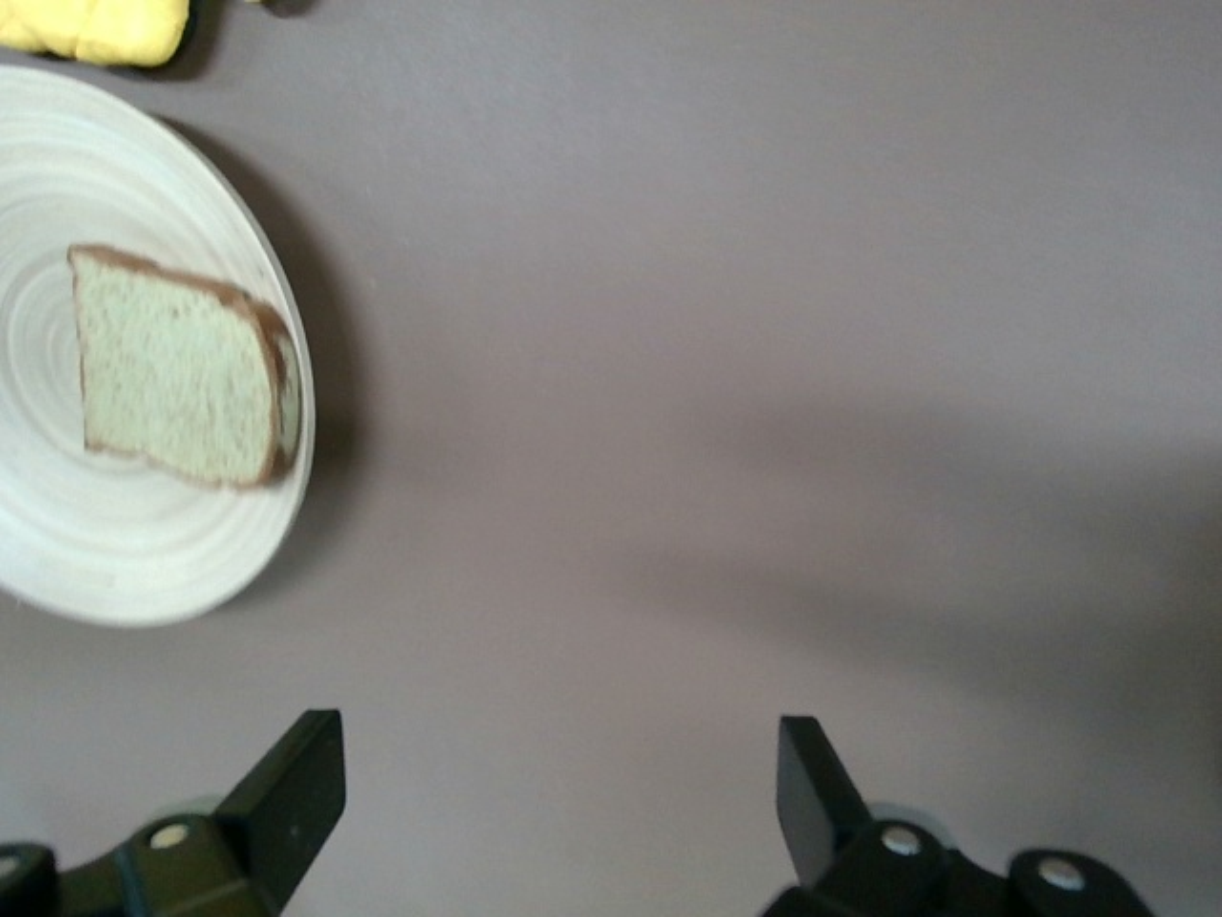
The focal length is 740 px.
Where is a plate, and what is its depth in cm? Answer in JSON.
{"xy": [107, 539], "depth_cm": 45.1}
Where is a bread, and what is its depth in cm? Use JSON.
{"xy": [188, 362], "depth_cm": 38.8}
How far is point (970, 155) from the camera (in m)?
0.335
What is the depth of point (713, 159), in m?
0.353
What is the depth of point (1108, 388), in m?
0.352
